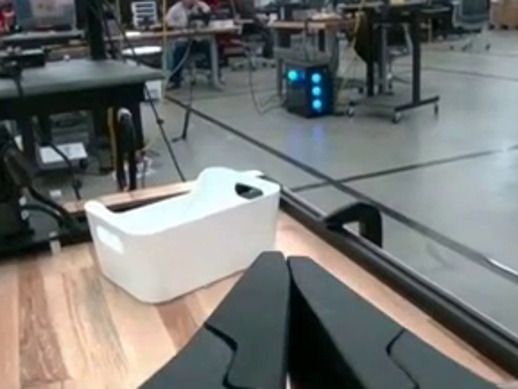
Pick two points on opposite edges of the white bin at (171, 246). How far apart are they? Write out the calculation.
Actual size ~ 20.4 cm
Edges: (99, 259), (276, 208)
Size in pixels = sqrt((276 - 99)**2 + (259 - 208)**2) = 184 px
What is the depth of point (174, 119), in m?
5.35
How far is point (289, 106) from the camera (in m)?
5.46
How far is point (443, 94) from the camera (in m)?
5.66
